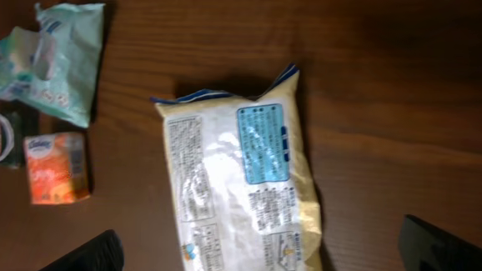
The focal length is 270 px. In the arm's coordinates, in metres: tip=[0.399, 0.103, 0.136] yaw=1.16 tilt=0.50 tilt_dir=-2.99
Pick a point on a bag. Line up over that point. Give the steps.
Bag: pixel (244, 196)
Spot straight below the gripper: (296, 193)
Error right in the image ≈ -0.039 m
Error up in the image ≈ -0.003 m
Image right, in the arm's axes = (cos(yaw), sin(yaw)) = (cos(1.16), sin(1.16)) = (0.399, 0.917)
Image up, in the arm's axes = (-sin(yaw), cos(yaw)) = (-0.917, 0.399)
Move = error right · image right + error up · image up = -0.039 · (0.399, 0.917) + (-0.003) · (-0.917, 0.399) = (-0.013, -0.037) m
Goal = tip + move = (0.399, 0.103) + (-0.013, -0.037) = (0.386, 0.066) m
Distance to move = √((-0.013)² + (-0.037)²) = 0.039 m
Lined up before the move (within 0.02 m)? 0.039 ≥ 0.02, so no
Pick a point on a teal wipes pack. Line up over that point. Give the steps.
Teal wipes pack: pixel (42, 62)
Spot straight below the gripper: (296, 193)
Error right in the image ≈ -0.243 m
Error up in the image ≈ 0.115 m
Image right, in the arm's axes = (cos(yaw), sin(yaw)) = (cos(1.16), sin(1.16)) = (0.399, 0.917)
Image up, in the arm's axes = (-sin(yaw), cos(yaw)) = (-0.917, 0.399)
Move = error right · image right + error up · image up = -0.243 · (0.399, 0.917) + 0.115 · (-0.917, 0.399) = (-0.202, -0.177) m
Goal = tip + move = (0.399, 0.103) + (-0.202, -0.177) = (0.197, -0.074) m
Distance to move = √((-0.202)² + (-0.177)²) = 0.269 m
Lined up before the move (within 0.02 m)? 0.269 ≥ 0.02, so no
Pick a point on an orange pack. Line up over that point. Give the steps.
Orange pack: pixel (53, 151)
Spot straight below the gripper: (296, 193)
Error right in the image ≈ -0.245 m
Error up in the image ≈ 0.030 m
Image right, in the arm's axes = (cos(yaw), sin(yaw)) = (cos(1.16), sin(1.16)) = (0.399, 0.917)
Image up, in the arm's axes = (-sin(yaw), cos(yaw)) = (-0.917, 0.399)
Move = error right · image right + error up · image up = -0.245 · (0.399, 0.917) + 0.030 · (-0.917, 0.399) = (-0.125, -0.213) m
Goal = tip + move = (0.399, 0.103) + (-0.125, -0.213) = (0.274, -0.110) m
Distance to move = √((-0.125)² + (-0.213)²) = 0.247 m
Lined up before the move (within 0.02 m)? 0.247 ≥ 0.02, so no
